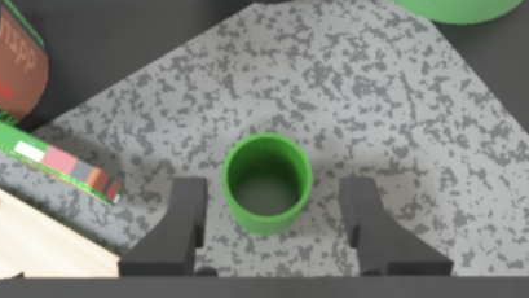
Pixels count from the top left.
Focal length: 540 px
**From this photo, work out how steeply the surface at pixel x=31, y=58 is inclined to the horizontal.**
90 degrees

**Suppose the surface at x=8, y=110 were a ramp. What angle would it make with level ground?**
90 degrees

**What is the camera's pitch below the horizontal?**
75 degrees

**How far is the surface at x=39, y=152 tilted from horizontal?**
0 degrees

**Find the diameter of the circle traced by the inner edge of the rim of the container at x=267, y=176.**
3 centimetres

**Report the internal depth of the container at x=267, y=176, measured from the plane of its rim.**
5 centimetres

